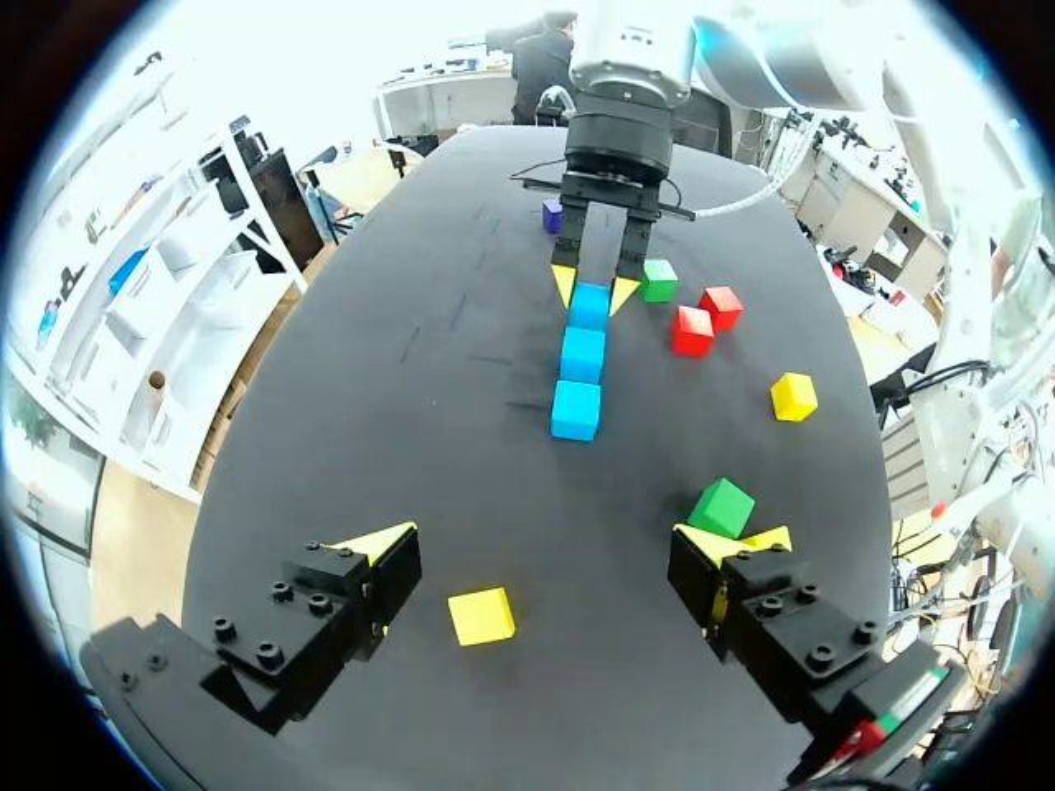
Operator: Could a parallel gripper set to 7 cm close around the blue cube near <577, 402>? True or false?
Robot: True
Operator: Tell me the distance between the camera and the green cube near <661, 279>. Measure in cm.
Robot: Approximately 28.9 cm
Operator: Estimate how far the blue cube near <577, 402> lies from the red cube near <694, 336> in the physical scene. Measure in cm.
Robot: Approximately 12.0 cm
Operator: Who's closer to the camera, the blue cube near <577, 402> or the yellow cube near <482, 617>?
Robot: The yellow cube
